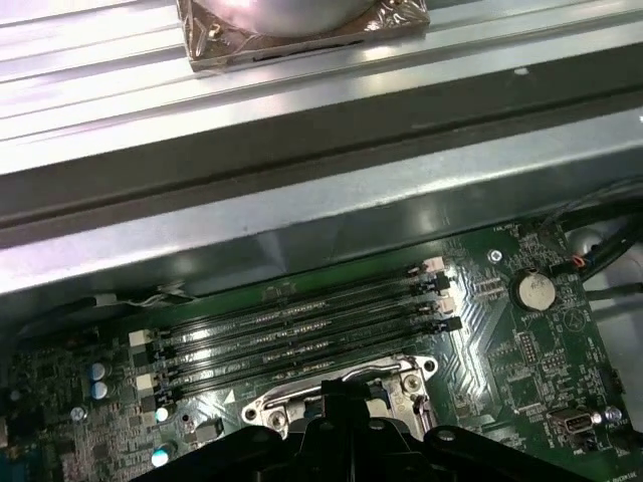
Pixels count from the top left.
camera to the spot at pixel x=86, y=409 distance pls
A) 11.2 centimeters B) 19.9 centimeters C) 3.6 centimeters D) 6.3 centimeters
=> B
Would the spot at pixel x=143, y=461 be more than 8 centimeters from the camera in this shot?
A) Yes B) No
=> A
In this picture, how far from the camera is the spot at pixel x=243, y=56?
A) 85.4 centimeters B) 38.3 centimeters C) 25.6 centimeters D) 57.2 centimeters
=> C
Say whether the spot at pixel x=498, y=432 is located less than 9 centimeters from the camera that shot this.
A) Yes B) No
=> B
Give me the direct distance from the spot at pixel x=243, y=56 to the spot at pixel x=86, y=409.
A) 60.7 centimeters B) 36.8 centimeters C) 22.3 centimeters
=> C
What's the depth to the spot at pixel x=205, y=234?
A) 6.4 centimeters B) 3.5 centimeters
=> A
